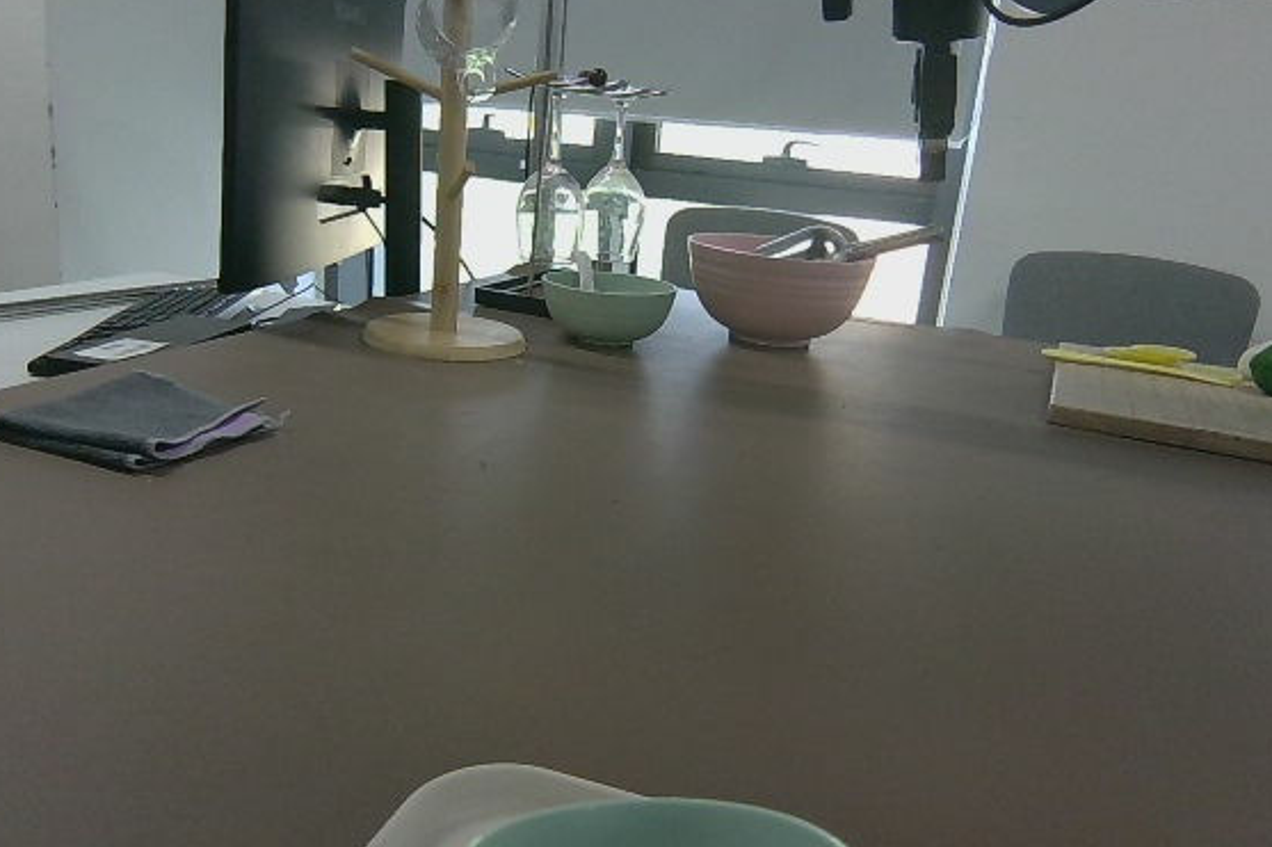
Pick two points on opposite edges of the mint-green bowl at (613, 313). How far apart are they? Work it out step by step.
Real size ≈ 11.7 cm
Edge pixels: (546, 304), (667, 314)
Size in the image = sqrt((667 - 546)^2 + (314 - 304)^2) = 121 px
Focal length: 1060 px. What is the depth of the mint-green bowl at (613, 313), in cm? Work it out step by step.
Depth = focal length * real size / size in the image = 1060 * 11.7 / 121 = 102.5 cm
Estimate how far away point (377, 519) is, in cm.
57.1
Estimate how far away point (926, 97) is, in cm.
88.1
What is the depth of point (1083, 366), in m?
1.044
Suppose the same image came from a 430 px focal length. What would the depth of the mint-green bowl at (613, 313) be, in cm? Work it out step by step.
Depth = focal length * real size / size in the image = 430 * 11.7 / 121 = 41.6 cm
